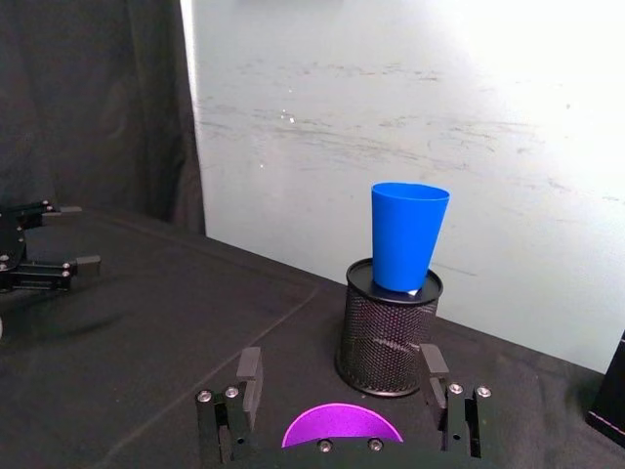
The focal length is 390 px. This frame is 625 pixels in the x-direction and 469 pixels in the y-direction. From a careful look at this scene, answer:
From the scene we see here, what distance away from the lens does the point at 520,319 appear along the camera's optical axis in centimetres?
67.2

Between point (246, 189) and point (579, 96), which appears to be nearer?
point (579, 96)

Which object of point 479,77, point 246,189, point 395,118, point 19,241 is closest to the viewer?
point 19,241

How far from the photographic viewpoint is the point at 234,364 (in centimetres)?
36.1

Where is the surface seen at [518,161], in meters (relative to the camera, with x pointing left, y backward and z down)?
(-0.326, -0.604, -0.116)

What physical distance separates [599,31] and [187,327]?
0.642 metres

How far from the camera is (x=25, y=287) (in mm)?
316

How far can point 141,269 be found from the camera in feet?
1.751

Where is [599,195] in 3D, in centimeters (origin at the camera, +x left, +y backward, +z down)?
(-41.9, -55.6, -5.7)

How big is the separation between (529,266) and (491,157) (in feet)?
0.630

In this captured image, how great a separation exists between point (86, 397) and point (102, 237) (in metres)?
0.378

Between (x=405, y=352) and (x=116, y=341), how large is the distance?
0.281 meters

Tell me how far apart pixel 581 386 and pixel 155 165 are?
90.7 centimetres

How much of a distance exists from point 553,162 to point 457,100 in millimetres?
177

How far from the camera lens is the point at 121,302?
0.452 meters

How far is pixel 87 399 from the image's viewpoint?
0.310m

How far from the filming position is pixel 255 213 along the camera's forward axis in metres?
0.973

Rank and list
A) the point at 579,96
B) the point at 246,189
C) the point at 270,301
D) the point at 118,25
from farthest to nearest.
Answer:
1. the point at 246,189
2. the point at 118,25
3. the point at 579,96
4. the point at 270,301

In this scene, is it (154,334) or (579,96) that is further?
(579,96)

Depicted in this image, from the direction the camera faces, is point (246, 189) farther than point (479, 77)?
Yes

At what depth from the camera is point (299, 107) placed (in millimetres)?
814

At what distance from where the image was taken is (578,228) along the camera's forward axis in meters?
0.582

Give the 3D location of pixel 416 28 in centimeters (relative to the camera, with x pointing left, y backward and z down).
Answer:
(-17.4, -63.7, -34.5)
